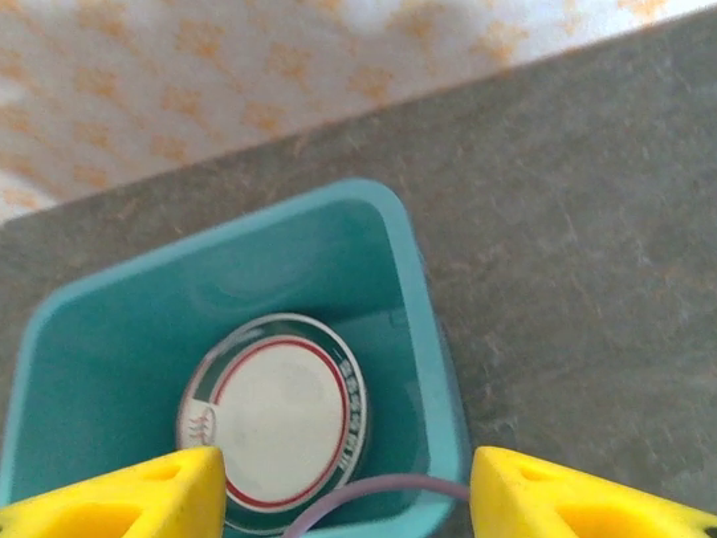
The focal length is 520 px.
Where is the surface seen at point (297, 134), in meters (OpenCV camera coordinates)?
(-0.077, -0.169, 0.652)

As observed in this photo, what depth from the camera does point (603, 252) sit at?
1.484 ft

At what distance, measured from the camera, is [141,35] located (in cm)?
52.5

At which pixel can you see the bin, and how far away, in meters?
[422, 309], 0.296 meters

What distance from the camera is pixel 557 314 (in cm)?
44.6

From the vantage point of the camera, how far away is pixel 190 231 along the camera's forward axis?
0.656 m

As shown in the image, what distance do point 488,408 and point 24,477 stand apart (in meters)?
0.366

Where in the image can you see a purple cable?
(370, 483)

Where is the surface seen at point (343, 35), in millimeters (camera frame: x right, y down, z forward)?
(-15, -240, 533)

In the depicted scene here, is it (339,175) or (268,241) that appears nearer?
(268,241)

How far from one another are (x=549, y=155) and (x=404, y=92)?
0.617ft

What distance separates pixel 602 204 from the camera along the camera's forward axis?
0.470 metres

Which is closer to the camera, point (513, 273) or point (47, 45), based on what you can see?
point (513, 273)

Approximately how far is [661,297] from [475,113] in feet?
0.874

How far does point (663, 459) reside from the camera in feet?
1.236

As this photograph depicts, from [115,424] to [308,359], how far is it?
18.8cm

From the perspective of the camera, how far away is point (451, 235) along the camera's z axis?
1.686 feet

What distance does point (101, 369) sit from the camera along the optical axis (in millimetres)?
458

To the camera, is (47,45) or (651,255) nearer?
(651,255)
